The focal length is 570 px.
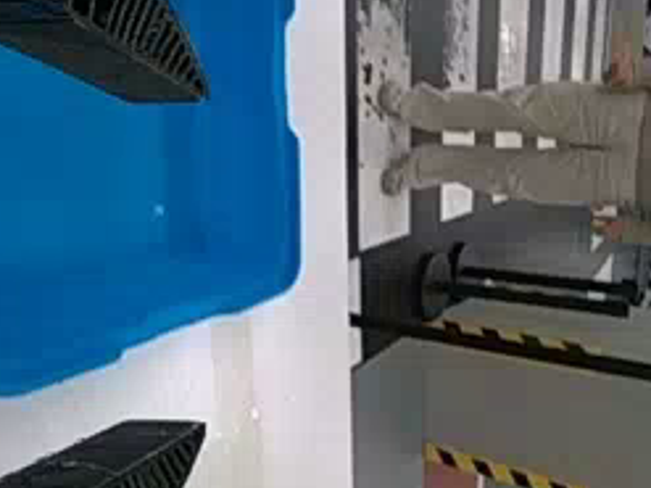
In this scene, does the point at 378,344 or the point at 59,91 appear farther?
the point at 378,344

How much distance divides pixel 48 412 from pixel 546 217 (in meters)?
4.454

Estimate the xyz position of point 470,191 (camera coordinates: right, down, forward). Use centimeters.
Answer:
(77.3, -28.1, 296.9)

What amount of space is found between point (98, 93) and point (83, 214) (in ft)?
0.261

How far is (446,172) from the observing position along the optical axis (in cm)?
214.8

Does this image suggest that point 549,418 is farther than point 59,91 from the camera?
Yes

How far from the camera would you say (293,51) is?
1.761ft

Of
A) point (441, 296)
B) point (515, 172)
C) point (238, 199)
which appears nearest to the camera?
point (238, 199)

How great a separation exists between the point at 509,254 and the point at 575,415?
151.7 cm

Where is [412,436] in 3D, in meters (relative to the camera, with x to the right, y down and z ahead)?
(0.412, 0.910, 2.633)

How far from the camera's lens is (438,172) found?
7.113 ft

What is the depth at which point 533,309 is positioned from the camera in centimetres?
266.9

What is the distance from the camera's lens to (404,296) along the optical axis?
2455 millimetres

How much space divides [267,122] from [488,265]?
3079 millimetres

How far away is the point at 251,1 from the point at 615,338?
2.396 metres

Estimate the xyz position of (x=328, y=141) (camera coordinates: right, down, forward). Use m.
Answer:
(0.005, -0.105, 0.594)

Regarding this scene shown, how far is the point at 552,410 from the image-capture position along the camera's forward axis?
2.341m

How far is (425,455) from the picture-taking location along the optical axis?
276.2 cm

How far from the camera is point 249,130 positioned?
0.439 meters

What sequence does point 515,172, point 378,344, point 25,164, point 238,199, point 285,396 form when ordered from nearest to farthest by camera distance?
point 25,164 < point 238,199 < point 285,396 < point 515,172 < point 378,344

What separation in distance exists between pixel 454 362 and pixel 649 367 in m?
1.234

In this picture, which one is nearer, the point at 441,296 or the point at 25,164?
the point at 25,164

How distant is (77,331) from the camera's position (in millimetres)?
331
